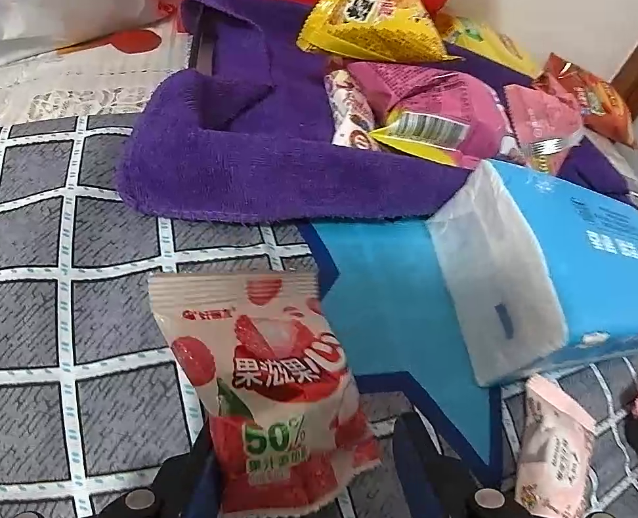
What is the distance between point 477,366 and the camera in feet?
0.525

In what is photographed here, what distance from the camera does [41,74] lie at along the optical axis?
207mm

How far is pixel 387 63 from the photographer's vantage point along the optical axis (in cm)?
20.3

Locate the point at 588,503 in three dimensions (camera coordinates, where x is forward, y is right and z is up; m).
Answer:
(0.134, 0.132, -0.111)

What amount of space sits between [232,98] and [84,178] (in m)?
0.091

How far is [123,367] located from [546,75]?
0.320m

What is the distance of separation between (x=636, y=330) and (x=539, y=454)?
71 mm

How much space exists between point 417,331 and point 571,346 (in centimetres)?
6.5

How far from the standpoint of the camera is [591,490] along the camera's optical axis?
0.139 m

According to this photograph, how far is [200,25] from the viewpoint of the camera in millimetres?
228

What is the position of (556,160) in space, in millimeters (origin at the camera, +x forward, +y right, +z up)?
(244, 166, 75)

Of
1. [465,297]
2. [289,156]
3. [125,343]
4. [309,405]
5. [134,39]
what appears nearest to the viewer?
[309,405]

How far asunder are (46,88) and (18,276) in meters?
0.150

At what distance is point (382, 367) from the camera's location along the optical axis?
15.0 cm

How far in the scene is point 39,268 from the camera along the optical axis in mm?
128

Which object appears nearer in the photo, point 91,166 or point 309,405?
point 309,405

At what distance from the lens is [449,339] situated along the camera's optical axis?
167mm

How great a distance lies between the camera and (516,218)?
0.145 m

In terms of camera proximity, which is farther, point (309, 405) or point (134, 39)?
point (134, 39)

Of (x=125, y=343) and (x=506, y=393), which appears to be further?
(x=506, y=393)

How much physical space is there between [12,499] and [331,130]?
230mm

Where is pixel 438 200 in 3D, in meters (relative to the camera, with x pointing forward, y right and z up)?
(0.186, 0.057, 0.029)

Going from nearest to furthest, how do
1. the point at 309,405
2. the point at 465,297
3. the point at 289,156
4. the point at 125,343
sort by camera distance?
1. the point at 309,405
2. the point at 125,343
3. the point at 289,156
4. the point at 465,297
